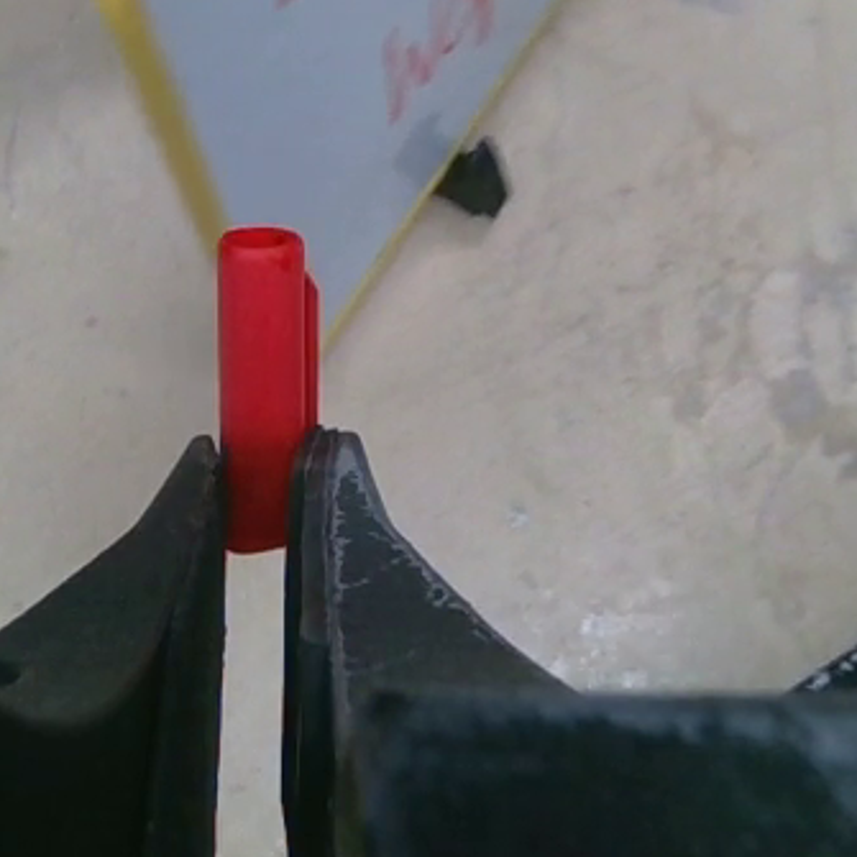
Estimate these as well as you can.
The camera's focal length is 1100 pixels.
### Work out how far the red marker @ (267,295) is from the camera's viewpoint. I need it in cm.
Roughly 13.3 centimetres from the viewpoint.

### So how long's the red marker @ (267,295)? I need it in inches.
Around 1.5 inches long.

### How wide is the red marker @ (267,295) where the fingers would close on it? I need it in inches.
Around 0.5 inches, I'd say.

